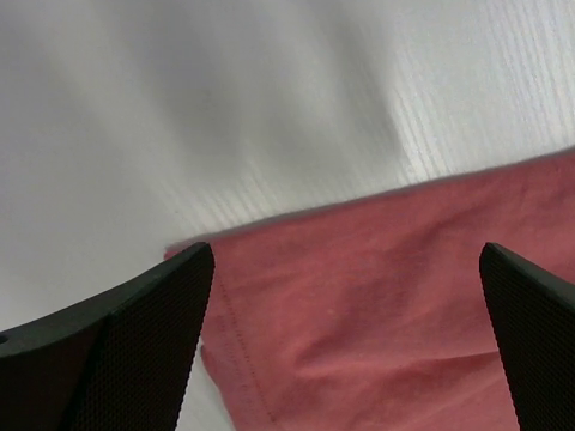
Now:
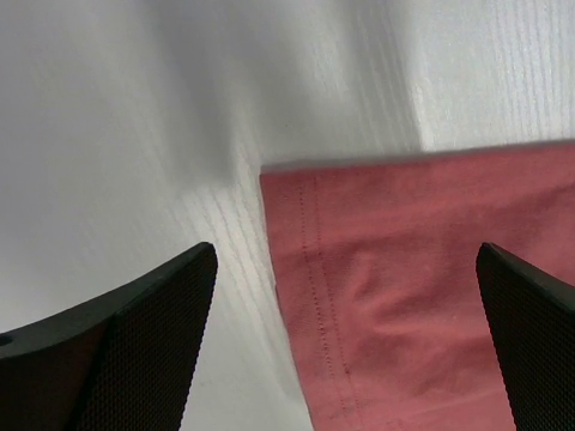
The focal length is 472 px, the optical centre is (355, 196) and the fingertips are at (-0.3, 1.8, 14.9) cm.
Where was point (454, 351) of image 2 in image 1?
[379, 384]
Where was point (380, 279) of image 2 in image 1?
[291, 329]
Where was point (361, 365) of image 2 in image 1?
[286, 411]
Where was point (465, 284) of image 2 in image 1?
[368, 322]
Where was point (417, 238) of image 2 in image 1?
[317, 287]
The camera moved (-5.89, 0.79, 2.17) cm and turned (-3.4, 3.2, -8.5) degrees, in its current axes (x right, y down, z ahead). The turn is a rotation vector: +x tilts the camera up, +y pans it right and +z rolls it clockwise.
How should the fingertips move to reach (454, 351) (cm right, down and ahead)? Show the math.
In image 1: (379, 384)
Lens distortion: small
With the camera's turn undone = (379, 384) rotated by (3.4, -3.2, 8.5) degrees = (327, 352)
Disparity in x = 327 − 454 = -127 px
Pixels from centre = 327 − 355 = -28 px
Depth = (focal length × move right − pixels from centre × move ahead) / disparity = (472 × (-5.89) − (-28) × 2.17) / (-127) = (-2780.08 − (-60.76)) / (-127) = -2719.32 / (-127) = 21.4 cm
Right of the camera = (x − centre x) × depth / focal length = (454 − 355) × 21.4 / 472 = 4.5 cm
Down from the camera = (y − centre y) × depth / focal length = (351 − 196) × 21.4 / 472 = 7.0 cm
Offset = (right, down, depth) − fingertips = (4.5, 7.0, 21.4) − (-0.3, 1.8, 14.9) = (4.8, 5.2, 6.5) cm
Between the fingers? no
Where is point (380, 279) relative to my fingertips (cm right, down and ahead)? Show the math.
In image 1: (291, 329)
Lens distortion: small
With the camera's turn undone = (291, 329) rotated by (3.4, -3.2, 8.5) degrees = (248, 288)
Disparity in x = 248 − 380 = -132 px
Pixels from centre = 248 − 355 = -107 px
Depth = (focal length × move right − pixels from centre × move ahead) / disparity = (472 × (-5.89) − (-107) × 2.17) / (-132) = (-2780.08 − (-232.19)) / (-132) = -2547.89 / (-132) = 19.3 cm
Right of the camera = (x − centre x) × depth / focal length = (380 − 355) × 19.3 / 472 = 1.0 cm
Down from the camera = (y − centre y) × depth / focal length = (279 − 196) × 19.3 / 472 = 3.4 cm
Offset = (right, down, depth) − fingertips = (1.0, 3.4, 19.3) − (-0.3, 1.8, 14.9) = (1.3, 1.6, 4.4) cm
Between the fingers? no
